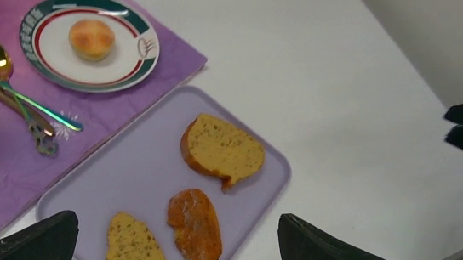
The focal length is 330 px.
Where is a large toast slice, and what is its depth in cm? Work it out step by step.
Location: (219, 149)
Opposite edges: (187, 128), (252, 173)
Size in pixels = √((252 - 187)² + (173 - 128)²) = 79 px
True size ≈ 10.9 cm
Distance from the camera = focal length · true size / size in pixels = 330 · 10.9 / 79 = 45.5 cm
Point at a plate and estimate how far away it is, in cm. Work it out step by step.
Location: (132, 60)
Opposite edges: (20, 32), (158, 55)
Size in pixels = √((158 - 20)² + (55 - 32)²) = 140 px
True size ≈ 19.7 cm
Distance from the camera = focal length · true size / size in pixels = 330 · 19.7 / 140 = 46.4 cm
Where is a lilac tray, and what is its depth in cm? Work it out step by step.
Location: (134, 175)
Opposite edges: (108, 142), (232, 256)
Size in pixels = √((232 - 108)² + (256 - 142)²) = 168 px
True size ≈ 21.8 cm
Distance from the camera = focal length · true size / size in pixels = 330 · 21.8 / 168 = 42.8 cm
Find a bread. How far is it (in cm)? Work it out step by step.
Location: (192, 217)
Opposite edges: (175, 238), (218, 223)
Size in pixels = √((218 - 175)² + (238 - 223)²) = 46 px
True size ≈ 5.6 cm
Distance from the camera = focal length · true size / size in pixels = 330 · 5.6 / 46 = 40.2 cm
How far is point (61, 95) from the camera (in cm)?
45.1
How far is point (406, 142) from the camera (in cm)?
59.6
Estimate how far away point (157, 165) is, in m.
0.449
